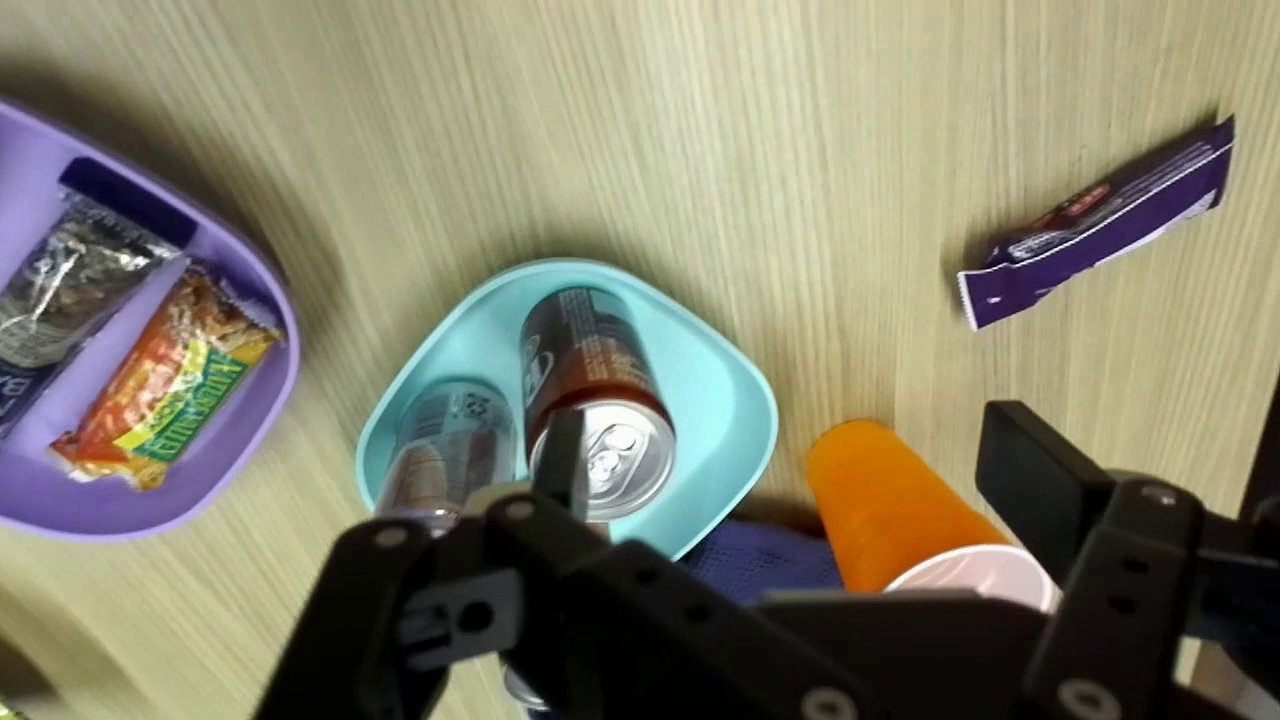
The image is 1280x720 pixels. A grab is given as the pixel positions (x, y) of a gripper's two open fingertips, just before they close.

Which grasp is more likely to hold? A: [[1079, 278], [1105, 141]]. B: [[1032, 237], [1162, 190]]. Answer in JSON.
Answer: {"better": "A", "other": "too_narrow"}

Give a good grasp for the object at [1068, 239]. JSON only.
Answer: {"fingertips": [[1046, 170], [1080, 279]]}

